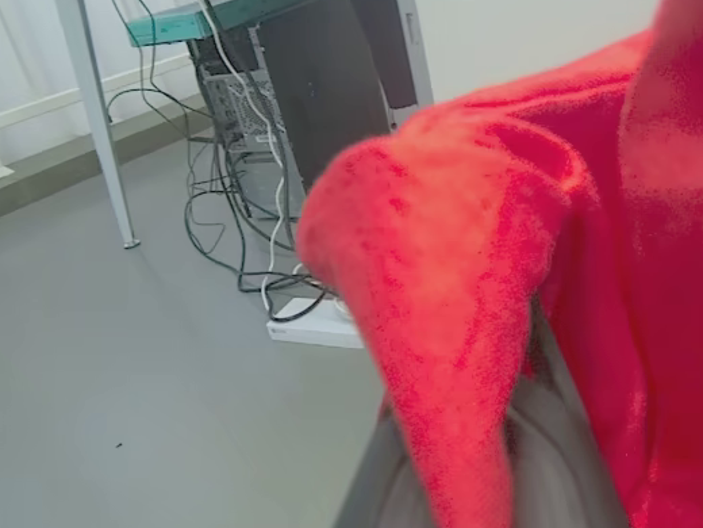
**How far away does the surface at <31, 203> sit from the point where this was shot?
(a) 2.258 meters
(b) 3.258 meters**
(a) 2.258 meters

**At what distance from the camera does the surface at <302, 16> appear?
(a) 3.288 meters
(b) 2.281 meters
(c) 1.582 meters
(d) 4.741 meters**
(c) 1.582 meters

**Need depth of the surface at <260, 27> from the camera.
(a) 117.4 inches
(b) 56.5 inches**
(b) 56.5 inches

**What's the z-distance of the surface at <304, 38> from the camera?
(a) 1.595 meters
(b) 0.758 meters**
(a) 1.595 meters

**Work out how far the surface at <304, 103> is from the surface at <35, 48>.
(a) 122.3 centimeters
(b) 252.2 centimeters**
(a) 122.3 centimeters

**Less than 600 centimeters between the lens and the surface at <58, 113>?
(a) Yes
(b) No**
(a) Yes

